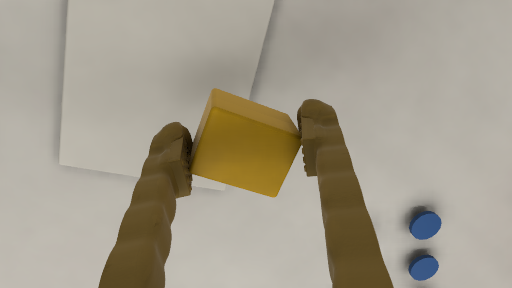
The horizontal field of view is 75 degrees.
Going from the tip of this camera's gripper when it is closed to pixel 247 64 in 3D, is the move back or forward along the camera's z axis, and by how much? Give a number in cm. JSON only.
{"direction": "forward", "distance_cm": 5.2}

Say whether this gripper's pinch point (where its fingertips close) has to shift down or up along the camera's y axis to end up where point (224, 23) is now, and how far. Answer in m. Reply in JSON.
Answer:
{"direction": "up", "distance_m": 0.072}

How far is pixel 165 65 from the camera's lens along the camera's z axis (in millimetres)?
218

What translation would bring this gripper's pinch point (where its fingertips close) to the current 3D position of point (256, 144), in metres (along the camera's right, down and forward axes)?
(0.006, 0.005, -0.028)

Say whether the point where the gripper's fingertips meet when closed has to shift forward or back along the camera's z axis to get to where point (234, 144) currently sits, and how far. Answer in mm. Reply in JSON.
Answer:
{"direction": "back", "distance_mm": 29}

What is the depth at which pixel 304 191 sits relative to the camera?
11.00 inches

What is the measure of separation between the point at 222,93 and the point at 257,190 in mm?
49

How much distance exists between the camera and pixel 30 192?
24.8 centimetres

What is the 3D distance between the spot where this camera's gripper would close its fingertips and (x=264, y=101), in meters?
0.077

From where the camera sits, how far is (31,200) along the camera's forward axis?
9.88 inches

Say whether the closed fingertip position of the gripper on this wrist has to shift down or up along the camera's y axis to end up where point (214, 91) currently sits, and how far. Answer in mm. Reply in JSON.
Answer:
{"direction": "up", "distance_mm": 21}

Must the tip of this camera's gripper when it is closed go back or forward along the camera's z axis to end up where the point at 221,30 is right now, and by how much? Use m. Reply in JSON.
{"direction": "forward", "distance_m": 0.041}

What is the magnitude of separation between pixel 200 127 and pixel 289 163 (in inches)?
1.78

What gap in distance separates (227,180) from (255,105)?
4.1 centimetres

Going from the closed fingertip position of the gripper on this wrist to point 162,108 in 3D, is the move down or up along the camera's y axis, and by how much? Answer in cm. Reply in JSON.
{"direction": "up", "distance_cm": 2.0}

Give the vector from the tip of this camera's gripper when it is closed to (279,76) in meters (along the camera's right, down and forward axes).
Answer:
(0.022, -0.043, 0.066)

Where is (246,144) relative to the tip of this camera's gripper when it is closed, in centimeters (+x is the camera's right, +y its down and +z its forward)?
(0.1, 0.5, -2.8)

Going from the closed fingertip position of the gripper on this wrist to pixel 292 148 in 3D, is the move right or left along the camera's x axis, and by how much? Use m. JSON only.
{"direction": "right", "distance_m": 0.022}

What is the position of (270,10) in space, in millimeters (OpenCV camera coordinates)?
(9, -85, 214)

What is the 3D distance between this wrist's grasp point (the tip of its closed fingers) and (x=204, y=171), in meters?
0.035
